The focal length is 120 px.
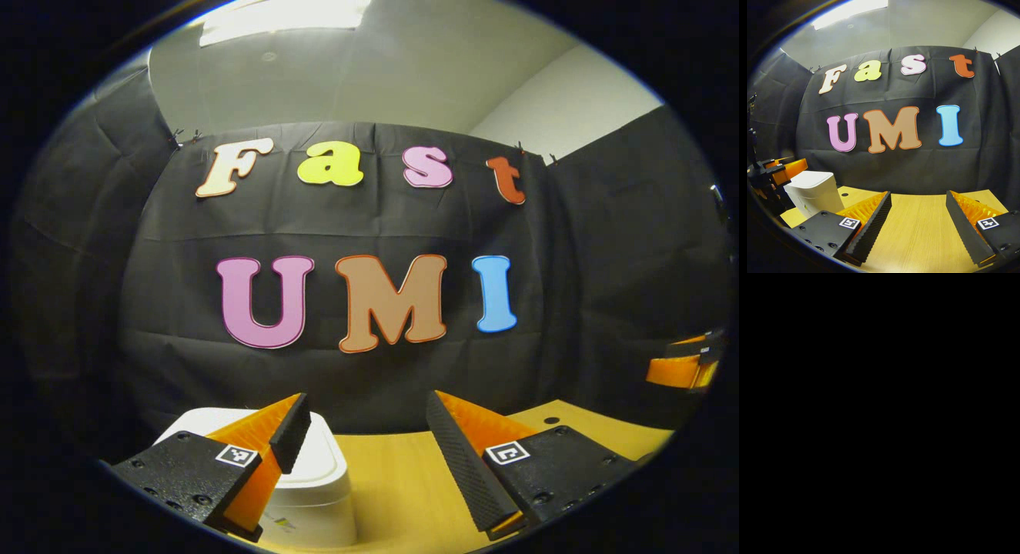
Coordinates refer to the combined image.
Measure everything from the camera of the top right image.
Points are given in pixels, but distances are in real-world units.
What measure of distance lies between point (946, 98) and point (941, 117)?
0.152 metres

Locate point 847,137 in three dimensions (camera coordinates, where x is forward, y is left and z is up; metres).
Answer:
(0.928, 0.272, -0.005)

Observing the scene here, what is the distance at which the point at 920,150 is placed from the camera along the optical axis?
0.739 meters

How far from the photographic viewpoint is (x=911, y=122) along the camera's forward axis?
76.4 cm

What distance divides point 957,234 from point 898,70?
3.745ft

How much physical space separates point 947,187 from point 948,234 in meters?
0.443

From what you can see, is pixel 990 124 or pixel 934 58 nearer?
pixel 990 124

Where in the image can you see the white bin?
(811, 191)

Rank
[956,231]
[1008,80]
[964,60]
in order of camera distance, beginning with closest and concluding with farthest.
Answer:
1. [956,231]
2. [1008,80]
3. [964,60]

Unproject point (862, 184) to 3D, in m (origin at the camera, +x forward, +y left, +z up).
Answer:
(0.889, 0.183, -0.404)

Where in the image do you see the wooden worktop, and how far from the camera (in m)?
(920, 231), 0.333 m

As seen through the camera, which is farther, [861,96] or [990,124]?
[861,96]

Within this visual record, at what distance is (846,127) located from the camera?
3.042ft

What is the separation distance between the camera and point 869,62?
2.959 feet

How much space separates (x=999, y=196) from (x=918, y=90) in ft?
3.516

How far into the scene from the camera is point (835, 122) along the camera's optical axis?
942 mm

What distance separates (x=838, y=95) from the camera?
952 millimetres

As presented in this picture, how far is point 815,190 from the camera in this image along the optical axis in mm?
313

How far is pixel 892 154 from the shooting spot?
2.632 feet
